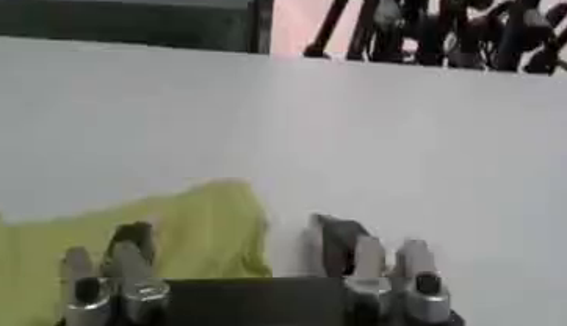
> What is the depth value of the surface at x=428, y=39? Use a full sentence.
The picture puts the surface at x=428, y=39 at a depth of 89.4cm.
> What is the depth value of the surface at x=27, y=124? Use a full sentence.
The picture puts the surface at x=27, y=124 at a depth of 28.7cm.
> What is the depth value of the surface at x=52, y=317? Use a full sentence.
The picture puts the surface at x=52, y=317 at a depth of 18.5cm.
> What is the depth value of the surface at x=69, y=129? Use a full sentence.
The picture puts the surface at x=69, y=129 at a depth of 28.8cm.
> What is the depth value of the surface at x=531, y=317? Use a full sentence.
The picture puts the surface at x=531, y=317 at a depth of 21.3cm.
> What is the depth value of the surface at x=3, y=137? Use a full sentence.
The picture puts the surface at x=3, y=137 at a depth of 27.6cm.
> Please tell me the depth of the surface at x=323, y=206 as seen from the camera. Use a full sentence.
From the lens, the surface at x=323, y=206 is about 25.5cm away.
